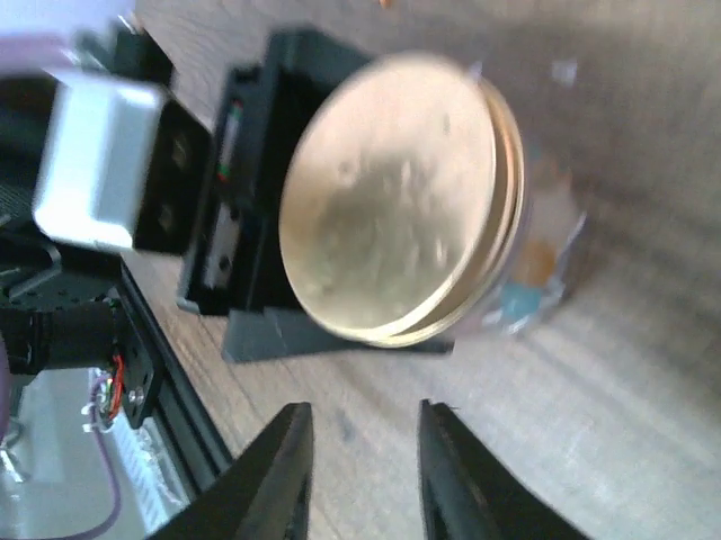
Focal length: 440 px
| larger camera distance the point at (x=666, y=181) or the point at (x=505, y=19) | The point at (x=505, y=19). |
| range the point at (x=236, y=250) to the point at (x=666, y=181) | 15.2 centimeters. |
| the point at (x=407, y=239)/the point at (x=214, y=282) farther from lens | The point at (x=214, y=282). |
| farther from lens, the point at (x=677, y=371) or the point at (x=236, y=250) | The point at (x=236, y=250). |
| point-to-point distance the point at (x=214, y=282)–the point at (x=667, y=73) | 17.1 centimeters. |
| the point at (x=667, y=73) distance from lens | 13.8 centimeters. |
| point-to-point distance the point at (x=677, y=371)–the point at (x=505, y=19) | 14.6 centimeters. |
